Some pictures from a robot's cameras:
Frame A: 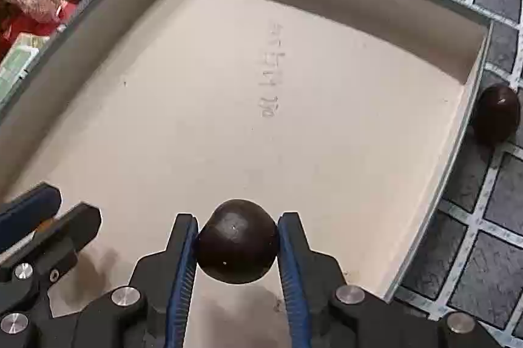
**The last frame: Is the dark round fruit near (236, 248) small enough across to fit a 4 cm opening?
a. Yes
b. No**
a

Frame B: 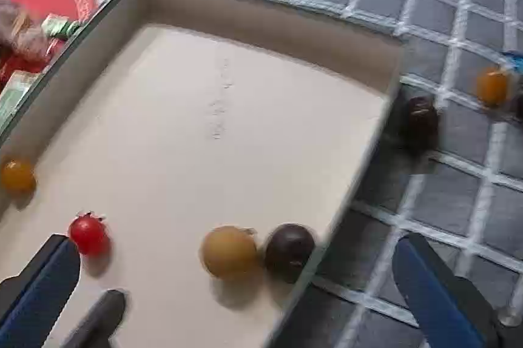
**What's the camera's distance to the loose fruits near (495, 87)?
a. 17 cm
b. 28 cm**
a

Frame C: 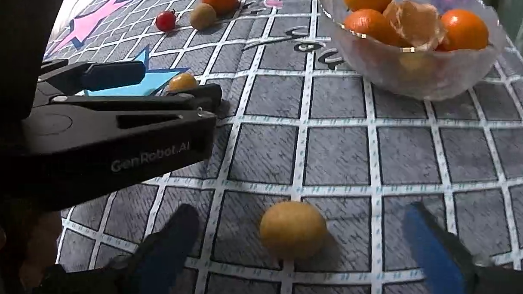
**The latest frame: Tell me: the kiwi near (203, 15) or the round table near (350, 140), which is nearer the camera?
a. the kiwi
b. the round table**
b

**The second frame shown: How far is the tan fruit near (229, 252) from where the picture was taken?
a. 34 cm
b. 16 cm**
b

